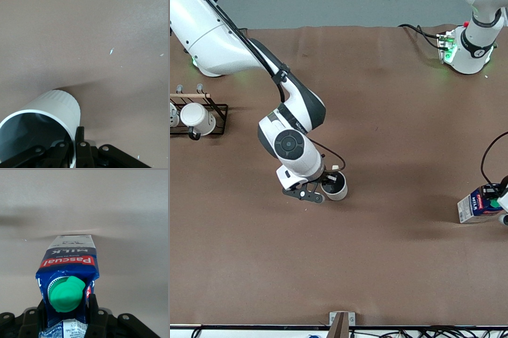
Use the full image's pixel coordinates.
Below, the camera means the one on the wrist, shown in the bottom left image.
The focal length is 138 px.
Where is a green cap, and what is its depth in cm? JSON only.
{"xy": [67, 294], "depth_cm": 12.2}
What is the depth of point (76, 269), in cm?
13.0
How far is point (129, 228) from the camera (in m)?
0.313
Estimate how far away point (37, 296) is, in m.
0.367
